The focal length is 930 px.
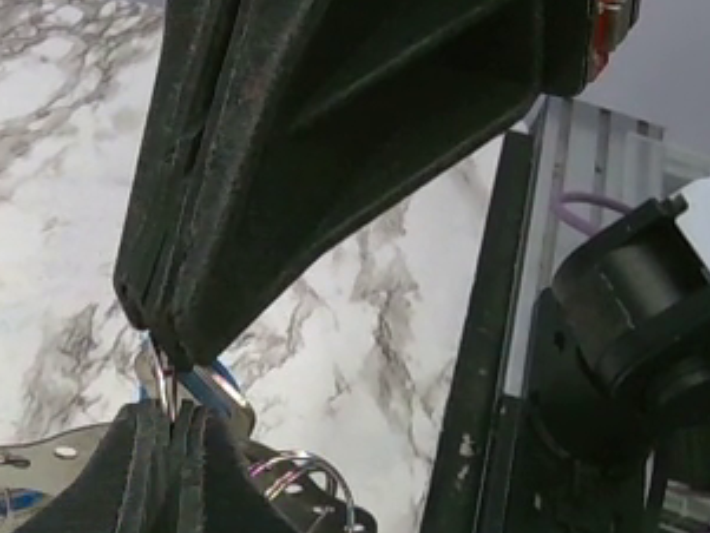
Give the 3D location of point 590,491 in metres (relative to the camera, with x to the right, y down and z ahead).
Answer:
(0.123, 0.120, 0.506)

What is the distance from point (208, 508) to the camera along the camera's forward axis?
0.098 m

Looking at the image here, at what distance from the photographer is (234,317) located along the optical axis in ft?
0.468

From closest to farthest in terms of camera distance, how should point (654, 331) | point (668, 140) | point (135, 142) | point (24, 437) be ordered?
1. point (654, 331)
2. point (24, 437)
3. point (135, 142)
4. point (668, 140)

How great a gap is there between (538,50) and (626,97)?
0.612m

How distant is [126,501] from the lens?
0.328ft

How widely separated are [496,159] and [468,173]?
0.031 m

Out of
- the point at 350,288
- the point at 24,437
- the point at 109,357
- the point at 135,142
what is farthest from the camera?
the point at 135,142

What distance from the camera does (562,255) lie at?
639mm

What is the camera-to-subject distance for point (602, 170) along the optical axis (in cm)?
71.1

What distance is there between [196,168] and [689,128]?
0.685 m

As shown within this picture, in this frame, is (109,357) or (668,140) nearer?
(109,357)

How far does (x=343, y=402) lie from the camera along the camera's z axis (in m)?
0.517

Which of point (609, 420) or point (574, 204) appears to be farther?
point (574, 204)

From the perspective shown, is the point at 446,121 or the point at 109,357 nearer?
the point at 446,121

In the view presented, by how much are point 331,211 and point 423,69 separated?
3.3 cm

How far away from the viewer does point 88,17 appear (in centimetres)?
69.4

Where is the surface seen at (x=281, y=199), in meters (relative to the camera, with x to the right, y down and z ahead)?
(-0.011, -0.010, 0.142)

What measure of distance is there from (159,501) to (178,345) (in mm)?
33

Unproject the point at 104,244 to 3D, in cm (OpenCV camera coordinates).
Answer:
(-15.2, -1.4, 54.9)

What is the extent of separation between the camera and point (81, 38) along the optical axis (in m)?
0.674

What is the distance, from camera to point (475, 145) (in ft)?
0.541

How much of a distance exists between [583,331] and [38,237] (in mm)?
312
